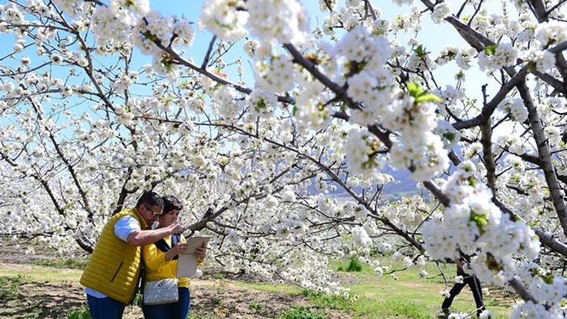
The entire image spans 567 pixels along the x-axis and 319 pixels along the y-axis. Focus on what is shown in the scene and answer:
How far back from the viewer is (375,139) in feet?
5.74

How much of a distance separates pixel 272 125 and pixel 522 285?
3.86 m

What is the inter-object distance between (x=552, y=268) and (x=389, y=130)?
14.4 feet

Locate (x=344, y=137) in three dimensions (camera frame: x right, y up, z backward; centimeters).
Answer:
(65, 23, -445)

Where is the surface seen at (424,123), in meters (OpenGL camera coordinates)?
(0.53, 0.13, -1.58)

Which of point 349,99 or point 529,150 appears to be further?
point 529,150

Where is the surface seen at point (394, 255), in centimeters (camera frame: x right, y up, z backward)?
(144, -125, -543)

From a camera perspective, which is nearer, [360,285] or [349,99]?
[349,99]

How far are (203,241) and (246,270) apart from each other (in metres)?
5.67

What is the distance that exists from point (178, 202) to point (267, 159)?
1.82 metres

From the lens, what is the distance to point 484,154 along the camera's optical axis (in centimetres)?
335

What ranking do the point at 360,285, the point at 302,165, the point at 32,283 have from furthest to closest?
the point at 360,285
the point at 32,283
the point at 302,165

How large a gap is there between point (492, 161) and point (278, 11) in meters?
2.56

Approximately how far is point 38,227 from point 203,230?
3223mm

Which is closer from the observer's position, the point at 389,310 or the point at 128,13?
the point at 128,13

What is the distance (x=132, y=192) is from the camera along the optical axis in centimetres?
685

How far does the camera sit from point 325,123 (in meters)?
1.71

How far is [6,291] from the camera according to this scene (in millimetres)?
7976

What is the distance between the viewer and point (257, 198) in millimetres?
5832

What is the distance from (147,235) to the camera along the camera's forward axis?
3.39 metres

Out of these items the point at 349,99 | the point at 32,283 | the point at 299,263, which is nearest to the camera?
the point at 349,99

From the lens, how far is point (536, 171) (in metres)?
5.46

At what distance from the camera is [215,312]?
25.8 ft
